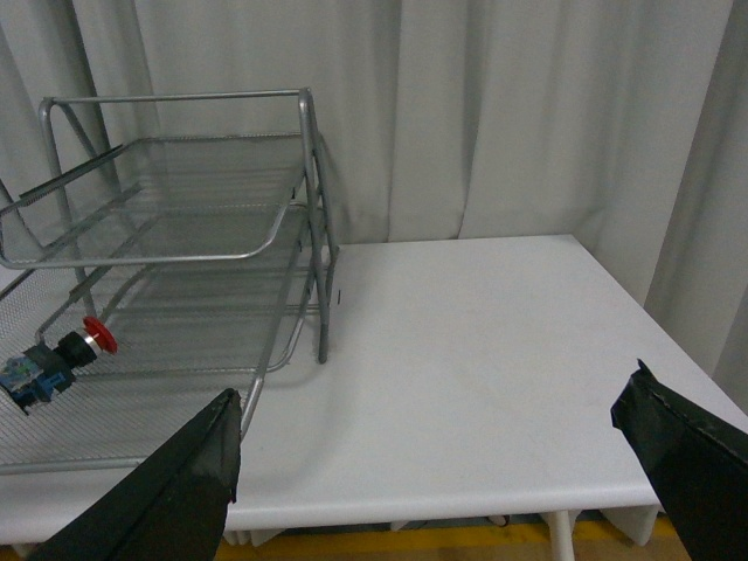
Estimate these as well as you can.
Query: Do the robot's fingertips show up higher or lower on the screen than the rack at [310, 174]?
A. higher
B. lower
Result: B
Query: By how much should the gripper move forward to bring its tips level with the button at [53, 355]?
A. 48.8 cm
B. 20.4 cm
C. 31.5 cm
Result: B
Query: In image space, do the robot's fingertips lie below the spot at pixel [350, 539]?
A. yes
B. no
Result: B
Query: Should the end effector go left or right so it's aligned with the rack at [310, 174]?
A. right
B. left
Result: B
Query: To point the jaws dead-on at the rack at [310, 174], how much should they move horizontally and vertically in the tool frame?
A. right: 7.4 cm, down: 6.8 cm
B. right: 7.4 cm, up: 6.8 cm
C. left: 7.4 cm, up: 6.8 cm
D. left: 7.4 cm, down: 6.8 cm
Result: D
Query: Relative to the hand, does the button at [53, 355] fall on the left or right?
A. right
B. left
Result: B
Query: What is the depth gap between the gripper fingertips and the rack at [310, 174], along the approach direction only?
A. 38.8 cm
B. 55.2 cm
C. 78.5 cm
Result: A
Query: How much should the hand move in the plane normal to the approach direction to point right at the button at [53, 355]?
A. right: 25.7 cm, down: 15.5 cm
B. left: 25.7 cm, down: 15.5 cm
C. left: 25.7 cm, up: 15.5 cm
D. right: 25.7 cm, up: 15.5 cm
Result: B
